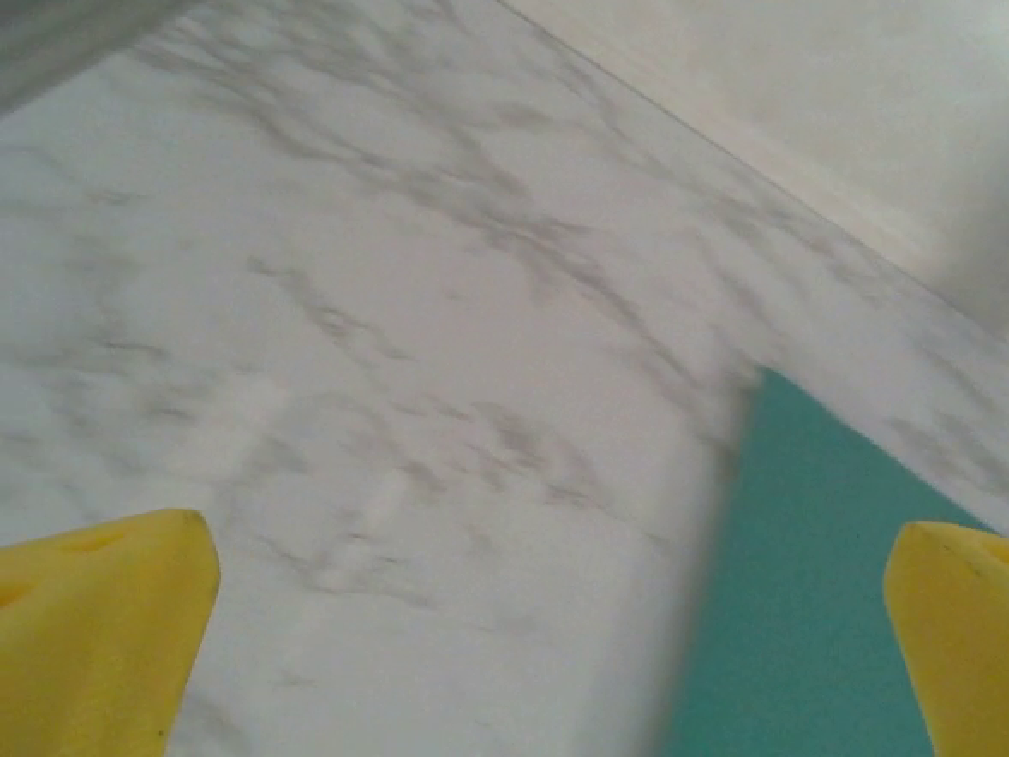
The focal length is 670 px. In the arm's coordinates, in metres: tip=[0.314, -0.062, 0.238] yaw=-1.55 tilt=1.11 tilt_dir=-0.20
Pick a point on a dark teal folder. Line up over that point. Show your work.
Dark teal folder: at (794, 672)
Spot straight below the gripper: (325, 677)
Gap right in the image ≈ 0.239 m
Gap up in the image ≈ 0.013 m
Image right, in the arm's axes = (cos(yaw), sin(yaw)) = (cos(-1.55), sin(-1.55)) = (0.021, -1.000)
Image up, in the arm's axes = (-sin(yaw), cos(yaw)) = (1.000, 0.021)
Move = gap right * image right + gap up * image up = 0.239 * (0.021, -1.000) + 0.013 * (1.000, 0.021) = (0.018, -0.239) m
New position = tip + move = (0.314, -0.062) + (0.018, -0.239) = (0.332, -0.301) m
Distance to move = sqrt(0.018^2 + (-0.239)^2) = 0.240 m
Already lined up (within 0.02 m)? 0.240 >= 0.02, so no
